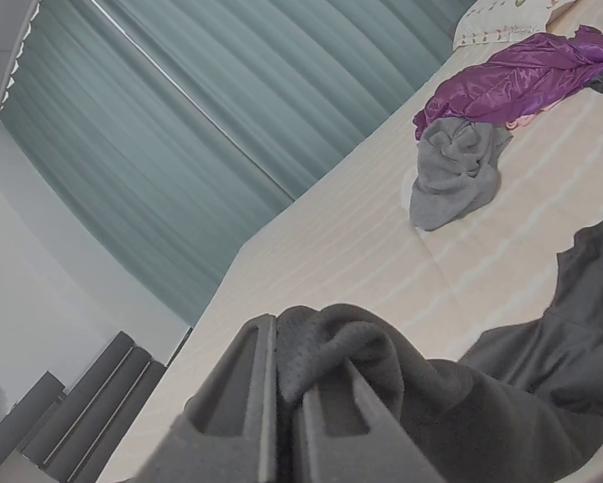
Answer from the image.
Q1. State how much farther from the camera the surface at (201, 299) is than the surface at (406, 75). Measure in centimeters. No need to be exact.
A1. 106 cm

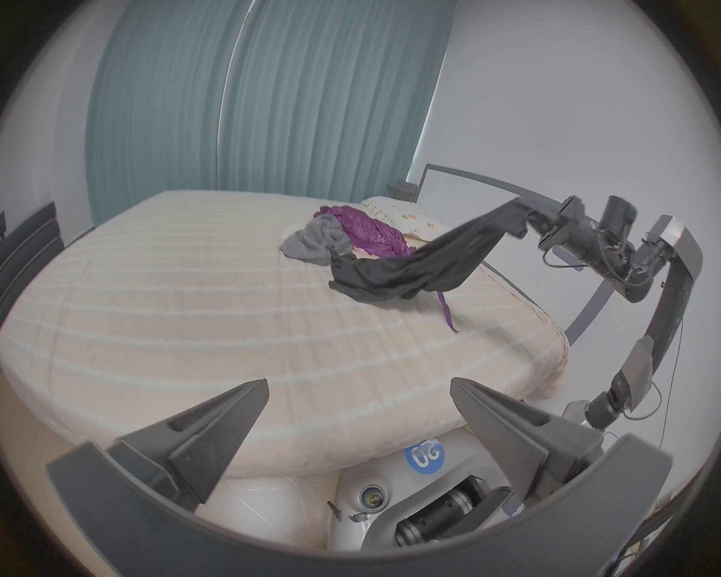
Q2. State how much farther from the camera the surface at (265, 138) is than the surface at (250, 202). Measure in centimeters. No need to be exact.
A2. 25 cm

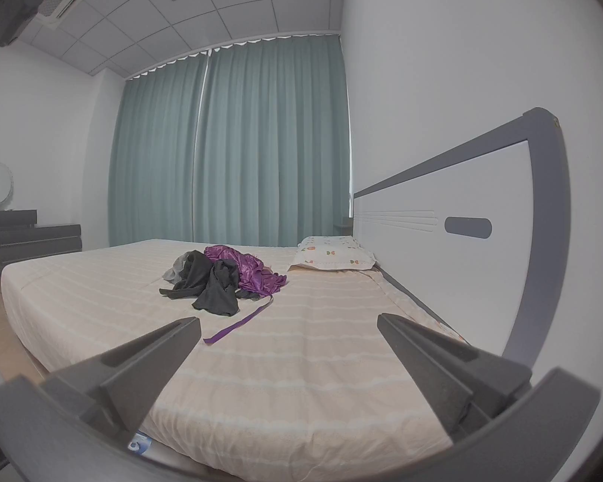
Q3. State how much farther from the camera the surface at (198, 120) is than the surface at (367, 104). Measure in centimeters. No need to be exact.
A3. 72 cm

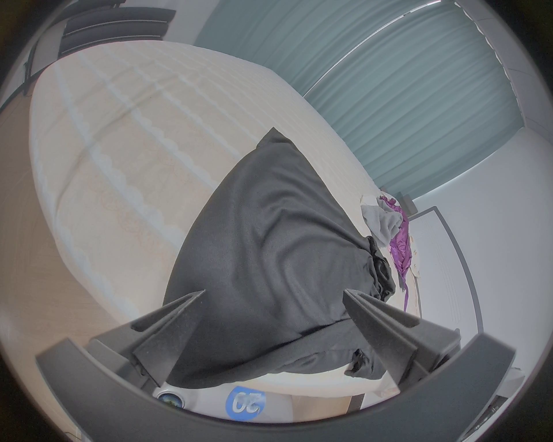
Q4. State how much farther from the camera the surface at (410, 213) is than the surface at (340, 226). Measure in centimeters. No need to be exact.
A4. 98 cm

